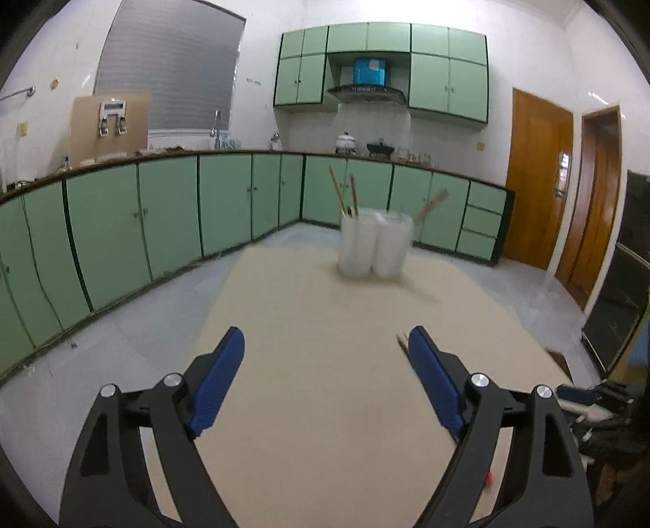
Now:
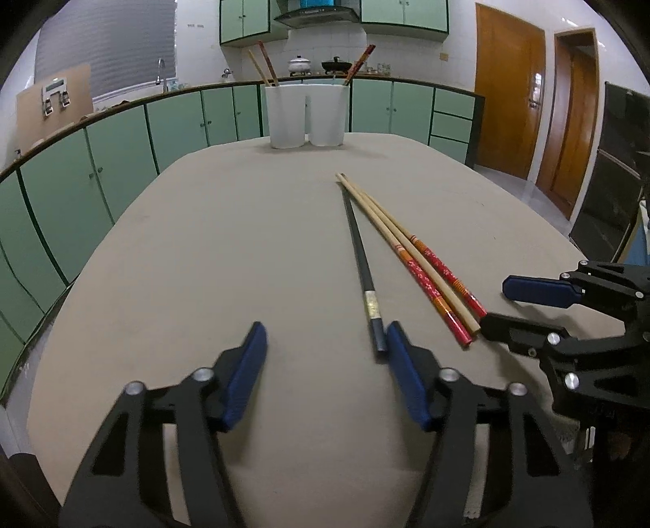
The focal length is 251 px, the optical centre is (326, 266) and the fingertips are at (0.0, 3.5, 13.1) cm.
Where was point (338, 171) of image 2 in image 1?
[401, 328]
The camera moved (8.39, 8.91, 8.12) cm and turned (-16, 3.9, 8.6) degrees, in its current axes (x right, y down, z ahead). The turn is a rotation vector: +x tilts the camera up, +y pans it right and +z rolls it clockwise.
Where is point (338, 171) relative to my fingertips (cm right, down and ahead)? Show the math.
In image 1: (401, 328)
Lens distortion: too large to triangulate
Depth ≈ 32.3 cm
Right of the camera ≈ 1.5 cm
Down from the camera ≈ -12.9 cm
Offset = (right, down, depth) - fingertips = (1.5, -12.9, 32.3) - (0.0, 3.5, 13.1) = (1.5, -16.4, 19.2) cm
Between the fingers? no
